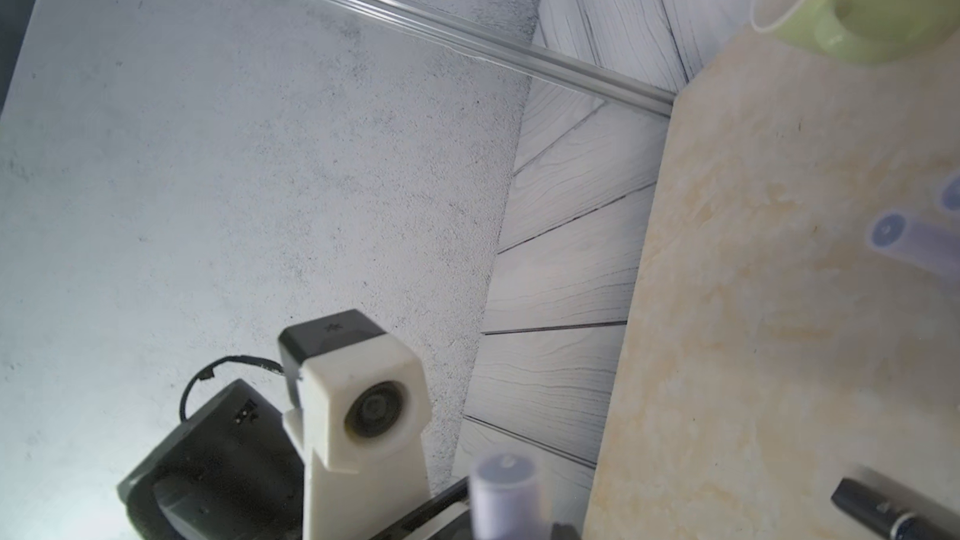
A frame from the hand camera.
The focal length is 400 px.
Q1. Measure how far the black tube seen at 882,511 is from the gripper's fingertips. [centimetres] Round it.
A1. Roughly 23 cm

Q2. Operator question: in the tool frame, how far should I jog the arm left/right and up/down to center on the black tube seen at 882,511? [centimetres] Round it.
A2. Right: 19 cm / down: 9 cm

